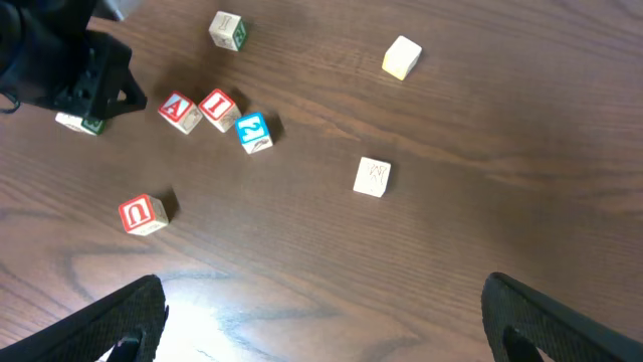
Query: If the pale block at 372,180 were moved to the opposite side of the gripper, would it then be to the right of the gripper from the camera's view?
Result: No.
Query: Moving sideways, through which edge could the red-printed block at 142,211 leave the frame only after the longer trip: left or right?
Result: Right.
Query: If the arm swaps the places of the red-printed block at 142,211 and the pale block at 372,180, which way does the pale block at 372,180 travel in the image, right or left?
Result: Left.
